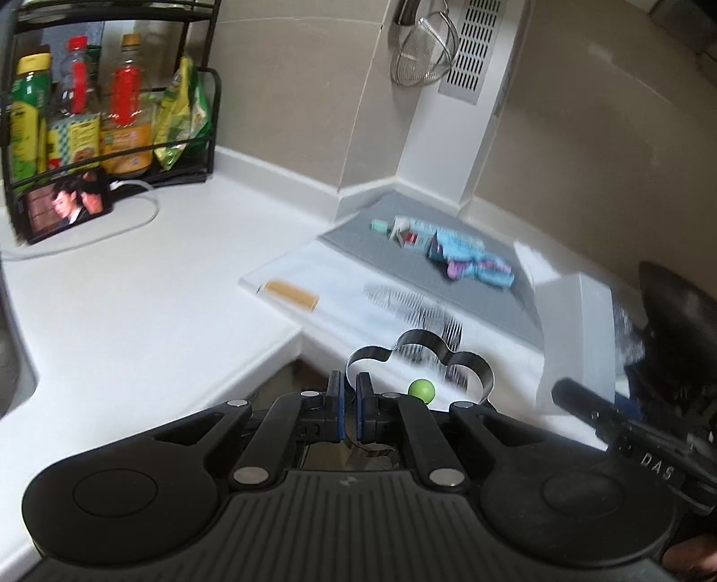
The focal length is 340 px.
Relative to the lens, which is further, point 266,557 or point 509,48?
point 509,48

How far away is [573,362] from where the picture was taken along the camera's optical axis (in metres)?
0.181

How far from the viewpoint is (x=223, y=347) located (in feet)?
0.907

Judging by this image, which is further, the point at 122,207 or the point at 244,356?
the point at 122,207

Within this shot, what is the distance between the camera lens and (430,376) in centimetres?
28.9

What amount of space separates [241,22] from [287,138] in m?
0.270

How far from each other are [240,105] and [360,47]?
25.4 centimetres

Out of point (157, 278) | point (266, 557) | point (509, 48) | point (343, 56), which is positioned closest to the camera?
point (266, 557)

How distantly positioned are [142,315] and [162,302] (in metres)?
0.027

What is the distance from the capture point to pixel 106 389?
0.204 meters

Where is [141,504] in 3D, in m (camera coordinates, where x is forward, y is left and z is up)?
(0.043, 0.038, -0.038)

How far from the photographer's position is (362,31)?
36.1 cm

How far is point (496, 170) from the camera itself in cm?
67.6

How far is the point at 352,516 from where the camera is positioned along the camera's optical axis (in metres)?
0.048

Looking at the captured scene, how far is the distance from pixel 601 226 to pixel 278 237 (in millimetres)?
695

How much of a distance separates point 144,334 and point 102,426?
102mm

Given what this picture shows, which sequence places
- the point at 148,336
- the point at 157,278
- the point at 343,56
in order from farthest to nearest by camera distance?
the point at 343,56 → the point at 157,278 → the point at 148,336

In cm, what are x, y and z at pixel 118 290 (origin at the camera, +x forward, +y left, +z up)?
(29.2, 24.9, 0.7)

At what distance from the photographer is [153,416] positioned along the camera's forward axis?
20.4 cm

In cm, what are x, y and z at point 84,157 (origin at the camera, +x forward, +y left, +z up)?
(34.5, 40.2, 21.0)

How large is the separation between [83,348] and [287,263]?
244 mm

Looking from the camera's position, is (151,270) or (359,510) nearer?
(359,510)

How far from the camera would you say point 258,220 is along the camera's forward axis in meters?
0.481
